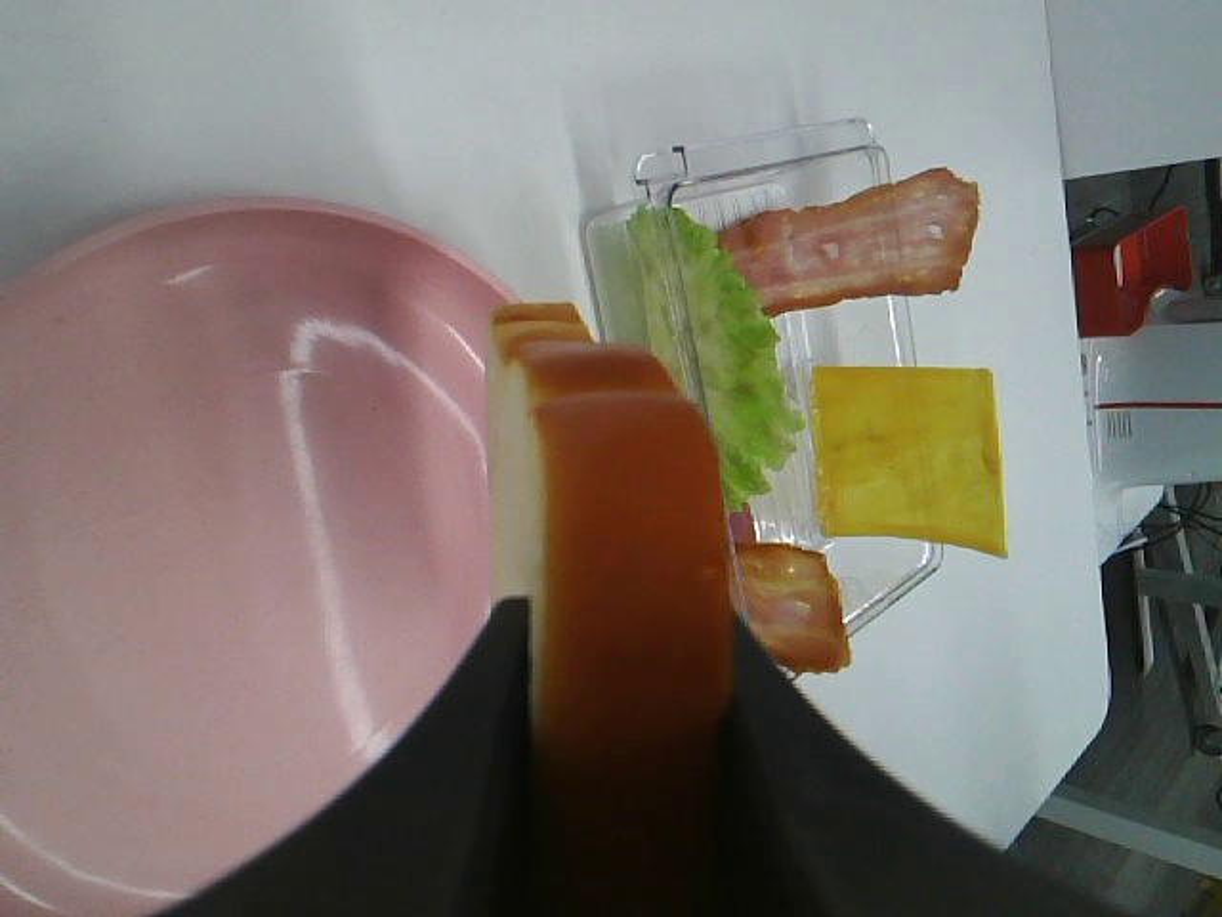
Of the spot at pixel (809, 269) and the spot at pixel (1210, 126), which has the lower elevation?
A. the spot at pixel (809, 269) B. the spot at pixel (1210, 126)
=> A
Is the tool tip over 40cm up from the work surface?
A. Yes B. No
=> B
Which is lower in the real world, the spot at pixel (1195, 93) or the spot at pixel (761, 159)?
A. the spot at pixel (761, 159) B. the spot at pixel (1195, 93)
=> A
